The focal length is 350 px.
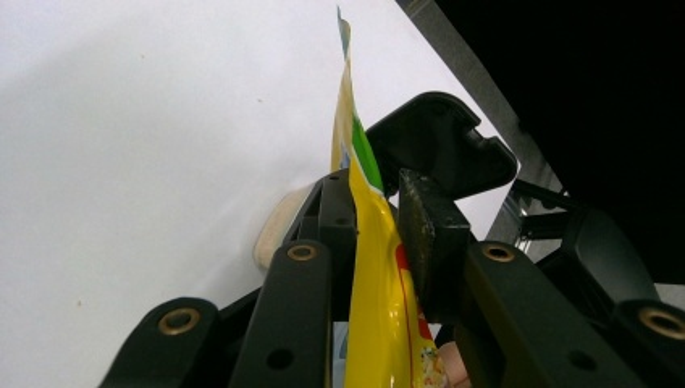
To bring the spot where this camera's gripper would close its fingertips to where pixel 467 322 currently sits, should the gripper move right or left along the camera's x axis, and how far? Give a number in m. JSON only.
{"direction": "right", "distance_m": 0.017}

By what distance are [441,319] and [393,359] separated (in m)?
0.018

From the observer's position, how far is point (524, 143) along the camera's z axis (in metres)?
1.497

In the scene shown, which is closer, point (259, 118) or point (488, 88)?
point (259, 118)

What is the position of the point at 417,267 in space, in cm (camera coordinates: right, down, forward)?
(1.8, 1.8, 8.5)

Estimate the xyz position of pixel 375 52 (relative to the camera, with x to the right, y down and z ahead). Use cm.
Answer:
(3.4, -14.5, 35.9)

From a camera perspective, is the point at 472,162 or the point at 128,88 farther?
the point at 128,88

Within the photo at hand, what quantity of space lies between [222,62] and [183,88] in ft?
0.128

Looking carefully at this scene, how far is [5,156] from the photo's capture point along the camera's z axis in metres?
0.206

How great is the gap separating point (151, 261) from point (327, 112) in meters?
0.186

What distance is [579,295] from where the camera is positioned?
38.8 centimetres

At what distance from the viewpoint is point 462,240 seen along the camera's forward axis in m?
0.079

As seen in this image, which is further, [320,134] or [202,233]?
[320,134]

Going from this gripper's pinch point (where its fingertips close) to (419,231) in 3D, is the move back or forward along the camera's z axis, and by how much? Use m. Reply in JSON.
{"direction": "back", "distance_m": 0.025}

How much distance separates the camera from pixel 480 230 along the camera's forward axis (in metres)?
0.395

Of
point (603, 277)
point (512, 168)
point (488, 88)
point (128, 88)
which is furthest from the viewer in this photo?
point (488, 88)

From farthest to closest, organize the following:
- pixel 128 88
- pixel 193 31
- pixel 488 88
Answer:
pixel 488 88
pixel 193 31
pixel 128 88

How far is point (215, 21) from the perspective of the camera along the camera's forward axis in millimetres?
281

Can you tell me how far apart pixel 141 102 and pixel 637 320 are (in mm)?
281

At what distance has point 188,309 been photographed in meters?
0.062

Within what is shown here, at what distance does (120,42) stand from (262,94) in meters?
0.104

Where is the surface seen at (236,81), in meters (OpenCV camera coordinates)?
(-0.085, -0.091, 0.282)

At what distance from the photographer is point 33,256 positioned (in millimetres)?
205

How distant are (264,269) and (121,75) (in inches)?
6.74

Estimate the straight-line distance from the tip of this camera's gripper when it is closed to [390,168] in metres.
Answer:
0.119

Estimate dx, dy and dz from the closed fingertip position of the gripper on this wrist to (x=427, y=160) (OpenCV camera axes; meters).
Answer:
(0.040, -0.022, 0.096)

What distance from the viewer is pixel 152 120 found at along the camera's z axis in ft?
0.812
